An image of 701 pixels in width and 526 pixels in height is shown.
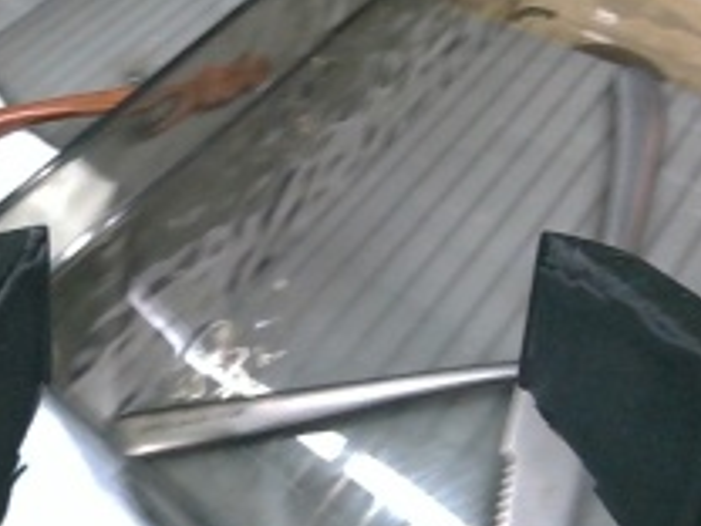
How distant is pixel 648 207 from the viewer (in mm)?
264

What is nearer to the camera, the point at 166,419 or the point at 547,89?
the point at 166,419

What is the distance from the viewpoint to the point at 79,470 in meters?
0.199

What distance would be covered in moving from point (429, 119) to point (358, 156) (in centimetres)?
3.9

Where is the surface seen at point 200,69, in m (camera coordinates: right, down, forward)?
(-0.041, -0.053, 0.193)

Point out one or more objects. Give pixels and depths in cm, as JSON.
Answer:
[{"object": "fork", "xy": [439, 386], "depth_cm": 21.9}]

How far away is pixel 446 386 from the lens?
0.219 meters

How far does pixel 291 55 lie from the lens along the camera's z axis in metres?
0.234

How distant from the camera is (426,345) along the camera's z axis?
22.8cm

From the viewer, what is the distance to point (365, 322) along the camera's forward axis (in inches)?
9.08

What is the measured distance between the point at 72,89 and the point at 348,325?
15.3 cm

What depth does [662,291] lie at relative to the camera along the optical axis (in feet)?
0.289

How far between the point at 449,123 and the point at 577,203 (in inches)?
2.10

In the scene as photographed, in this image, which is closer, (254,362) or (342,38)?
(342,38)

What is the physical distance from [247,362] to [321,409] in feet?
0.087

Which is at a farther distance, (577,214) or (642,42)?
(642,42)

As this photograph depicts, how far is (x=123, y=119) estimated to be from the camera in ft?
0.575

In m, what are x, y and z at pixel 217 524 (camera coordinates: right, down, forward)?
(-0.036, 0.069, 0.196)
